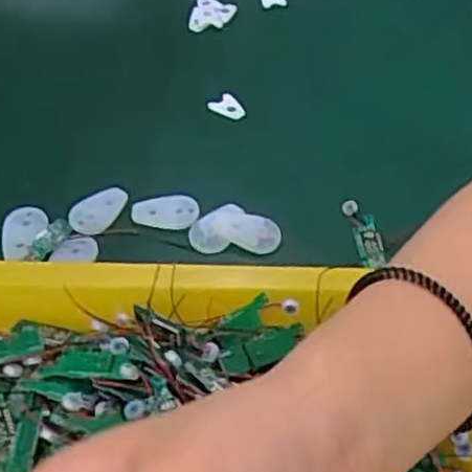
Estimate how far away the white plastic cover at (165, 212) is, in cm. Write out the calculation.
Opposite edges: (130, 212), (200, 212)
Actual span ≈ 3.8 cm
Apparent span = 200 - 130 = 70 px
Focal length ≈ 760 px
Distance = focal length × actual span / apparent span = 760 × 3.8 / 70 = 41.3 cm
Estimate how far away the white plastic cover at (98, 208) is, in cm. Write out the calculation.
Opposite edges: (69, 226), (128, 196)
Actual span ≈ 3.6 cm
Apparent span = √((128 - 69)² + (226 - 196)²) = 66 px
Distance = focal length × actual span / apparent span = 760 × 3.6 / 66 = 41.5 cm
